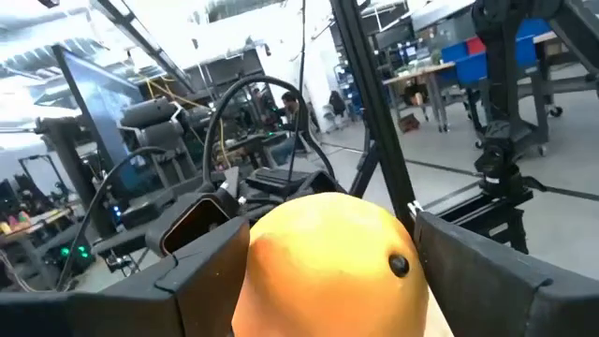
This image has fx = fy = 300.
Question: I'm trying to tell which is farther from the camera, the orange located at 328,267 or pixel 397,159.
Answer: pixel 397,159

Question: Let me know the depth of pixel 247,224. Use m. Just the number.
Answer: 0.103

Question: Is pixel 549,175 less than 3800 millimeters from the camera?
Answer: Yes

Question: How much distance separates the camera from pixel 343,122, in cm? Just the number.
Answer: 533.2

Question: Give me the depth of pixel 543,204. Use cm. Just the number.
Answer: 190.6

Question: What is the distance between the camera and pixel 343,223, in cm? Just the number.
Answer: 9.8

